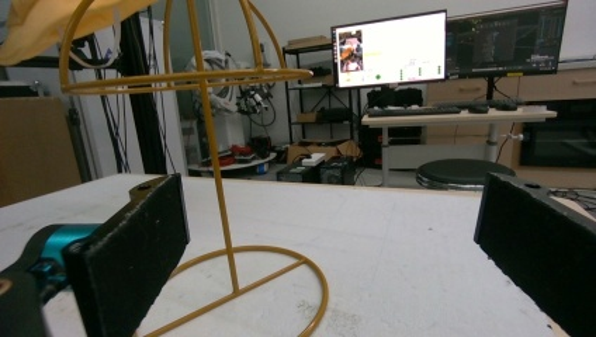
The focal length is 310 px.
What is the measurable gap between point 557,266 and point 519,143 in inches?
101.17

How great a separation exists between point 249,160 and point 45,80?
1.706 m

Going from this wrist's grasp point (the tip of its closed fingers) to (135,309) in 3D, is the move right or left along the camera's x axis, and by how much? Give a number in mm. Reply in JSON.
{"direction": "left", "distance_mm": 45}

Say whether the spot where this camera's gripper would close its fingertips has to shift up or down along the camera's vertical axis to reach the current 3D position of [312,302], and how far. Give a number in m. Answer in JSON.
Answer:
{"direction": "down", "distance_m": 0.104}

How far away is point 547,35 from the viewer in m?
1.420

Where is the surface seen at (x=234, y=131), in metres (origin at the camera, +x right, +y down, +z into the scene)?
(-0.686, -0.395, 3.295)

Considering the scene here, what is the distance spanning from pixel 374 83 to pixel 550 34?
822 mm

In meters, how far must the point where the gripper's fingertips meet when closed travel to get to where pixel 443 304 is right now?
0.189

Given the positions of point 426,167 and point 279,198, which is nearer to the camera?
point 279,198

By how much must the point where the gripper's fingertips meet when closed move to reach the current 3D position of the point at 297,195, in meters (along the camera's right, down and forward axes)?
(-0.010, 0.039, 0.387)

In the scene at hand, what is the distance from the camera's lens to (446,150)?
5.850 feet

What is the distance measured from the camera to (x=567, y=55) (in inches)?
93.92

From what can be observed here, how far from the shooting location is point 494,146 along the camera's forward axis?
1682 millimetres

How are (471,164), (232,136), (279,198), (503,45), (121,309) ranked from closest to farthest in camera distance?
(121,309) < (279,198) < (471,164) < (503,45) < (232,136)

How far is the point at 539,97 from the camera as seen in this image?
2.022 metres

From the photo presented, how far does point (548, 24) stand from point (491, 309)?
1.743 meters

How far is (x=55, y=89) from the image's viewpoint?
184.3 centimetres

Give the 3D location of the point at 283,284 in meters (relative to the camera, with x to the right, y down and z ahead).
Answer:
(-0.013, 0.105, 0.275)

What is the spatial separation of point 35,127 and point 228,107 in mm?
1544

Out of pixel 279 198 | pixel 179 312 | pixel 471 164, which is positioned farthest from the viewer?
pixel 471 164

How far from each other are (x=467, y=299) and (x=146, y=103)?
1570 millimetres

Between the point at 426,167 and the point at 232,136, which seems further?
the point at 232,136

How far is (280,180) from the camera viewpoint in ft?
5.931

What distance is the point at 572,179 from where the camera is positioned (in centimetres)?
206.4

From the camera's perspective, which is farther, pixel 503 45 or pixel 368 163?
pixel 368 163

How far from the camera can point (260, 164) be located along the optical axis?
3.162m

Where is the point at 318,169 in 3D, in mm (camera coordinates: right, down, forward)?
(127, 8, 1889)
